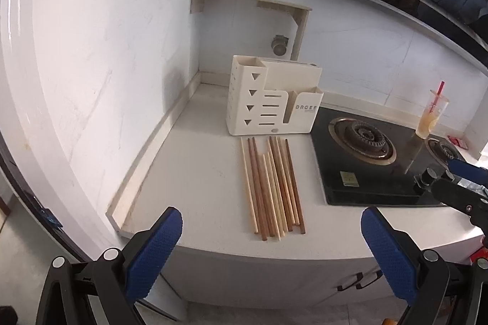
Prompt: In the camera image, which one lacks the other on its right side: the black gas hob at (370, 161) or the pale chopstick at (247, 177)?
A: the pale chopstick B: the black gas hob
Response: B: the black gas hob

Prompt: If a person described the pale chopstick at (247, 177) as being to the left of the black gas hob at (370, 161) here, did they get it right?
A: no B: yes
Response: B: yes

